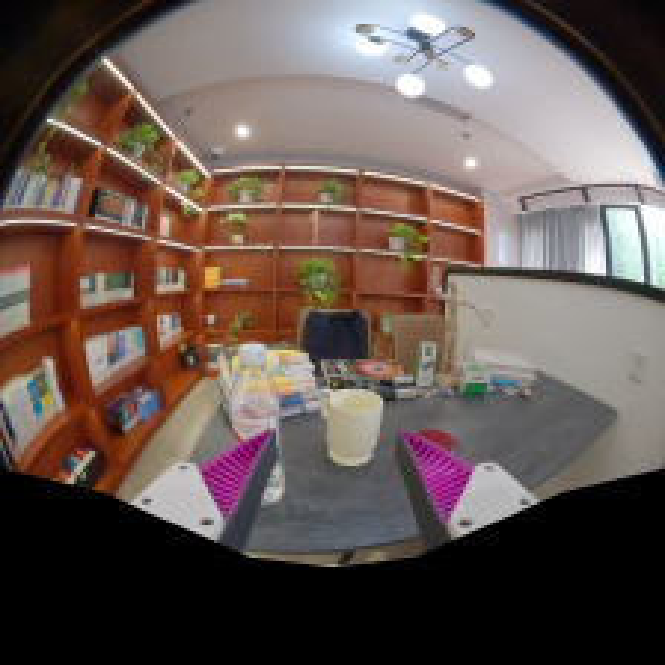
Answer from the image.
**Question:** What's the camera depth reading for pixel (203, 363)? Report lengths in m.
**Answer:** 2.68m

**Question:** Give the depth of the grey table seen at (500, 431) relative to the camera. Report lengths in m.
**Answer:** 0.46m

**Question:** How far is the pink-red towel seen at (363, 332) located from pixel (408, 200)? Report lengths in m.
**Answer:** Not visible

